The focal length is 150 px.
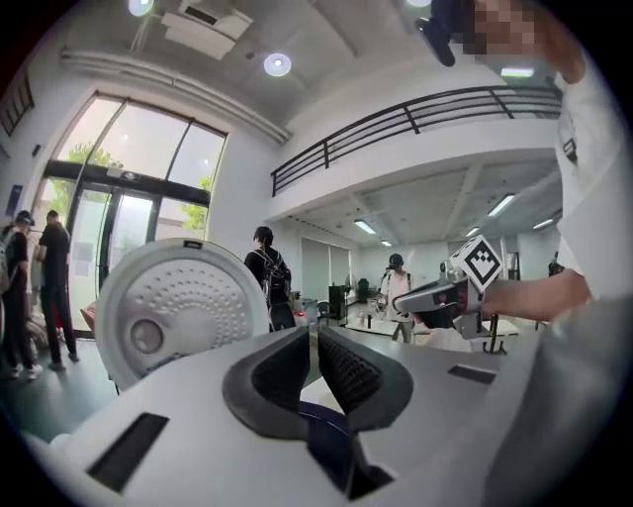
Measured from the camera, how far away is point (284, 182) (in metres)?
3.227

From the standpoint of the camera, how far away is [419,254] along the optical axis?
15.304 feet

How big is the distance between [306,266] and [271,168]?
2.788 meters

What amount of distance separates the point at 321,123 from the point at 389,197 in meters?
2.156

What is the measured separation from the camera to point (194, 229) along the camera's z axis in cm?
233.5

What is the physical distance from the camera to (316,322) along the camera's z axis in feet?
11.424

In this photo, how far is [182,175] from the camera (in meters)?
2.120

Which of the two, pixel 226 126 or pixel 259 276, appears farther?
pixel 226 126

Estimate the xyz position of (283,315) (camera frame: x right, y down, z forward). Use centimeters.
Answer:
(-27.5, 61.0, 138.8)

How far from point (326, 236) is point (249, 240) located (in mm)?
2728

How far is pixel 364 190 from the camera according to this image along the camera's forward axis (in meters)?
2.418

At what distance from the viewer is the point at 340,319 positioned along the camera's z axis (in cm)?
416.1

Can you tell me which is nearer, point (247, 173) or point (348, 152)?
point (348, 152)

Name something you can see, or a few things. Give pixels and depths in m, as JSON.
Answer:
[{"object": "lid", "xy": [178, 307], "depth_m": 0.160}]

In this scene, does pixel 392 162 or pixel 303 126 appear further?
pixel 303 126

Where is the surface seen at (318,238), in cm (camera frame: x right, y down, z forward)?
(23.3, -47.1, 463.2)

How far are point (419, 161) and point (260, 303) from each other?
203.7 centimetres

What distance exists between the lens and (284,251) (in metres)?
3.578
